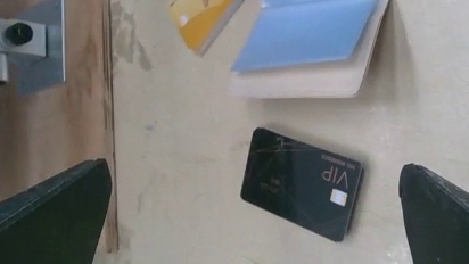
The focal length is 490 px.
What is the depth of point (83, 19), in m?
0.495
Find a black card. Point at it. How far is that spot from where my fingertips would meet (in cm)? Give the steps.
Where the fingertips would meet: at (253, 178), depth ≈ 14.8 cm
Black card: at (301, 183), depth ≈ 33.3 cm
Forward = object depth - fingertip depth = 33.3 - 14.8 = 18.5 cm
Right of the fingertips ≈ 2.2 cm
Down from the fingertips ≈ 3.4 cm
Distance = sqrt(forward^2 + right^2 + down^2) = sqrt(18.5^2 + 2.2^2 + 3.4^2) = 18.9 cm
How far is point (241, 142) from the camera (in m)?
0.380
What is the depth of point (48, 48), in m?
0.523
